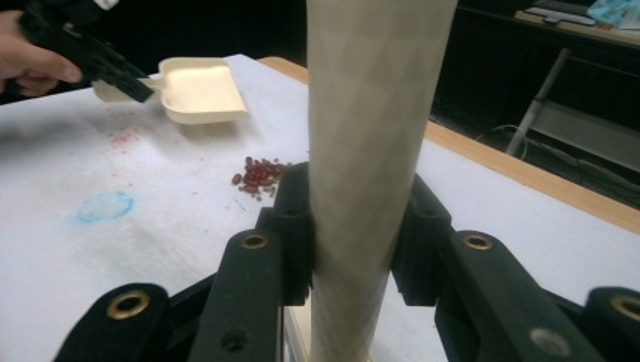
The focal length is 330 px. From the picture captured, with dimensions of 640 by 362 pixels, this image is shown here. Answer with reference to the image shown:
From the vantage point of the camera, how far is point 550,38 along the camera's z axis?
0.919 m

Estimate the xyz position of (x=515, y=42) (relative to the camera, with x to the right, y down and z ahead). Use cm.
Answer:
(89.3, -62.8, 148.3)

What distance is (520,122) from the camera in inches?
62.31

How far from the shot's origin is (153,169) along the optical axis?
14.99 inches

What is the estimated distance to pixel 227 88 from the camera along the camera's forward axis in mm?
486

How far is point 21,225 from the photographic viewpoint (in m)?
0.302

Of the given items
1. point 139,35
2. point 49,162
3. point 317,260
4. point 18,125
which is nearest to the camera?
point 317,260

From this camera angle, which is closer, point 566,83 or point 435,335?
point 435,335

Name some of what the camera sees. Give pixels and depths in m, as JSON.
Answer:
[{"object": "hand brush", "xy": [373, 127], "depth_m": 0.061}]

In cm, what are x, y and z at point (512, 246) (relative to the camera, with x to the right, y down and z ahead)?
(19.8, 6.8, 33.5)

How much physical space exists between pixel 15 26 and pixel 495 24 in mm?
1115

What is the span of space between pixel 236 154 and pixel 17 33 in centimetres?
24.3

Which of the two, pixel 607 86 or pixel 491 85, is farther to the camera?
pixel 491 85

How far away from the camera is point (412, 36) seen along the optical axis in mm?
52

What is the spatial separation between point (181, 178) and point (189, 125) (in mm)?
117

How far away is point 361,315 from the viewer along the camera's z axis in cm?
9.4

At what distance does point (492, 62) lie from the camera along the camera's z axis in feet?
5.281

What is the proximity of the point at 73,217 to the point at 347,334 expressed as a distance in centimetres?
32.8
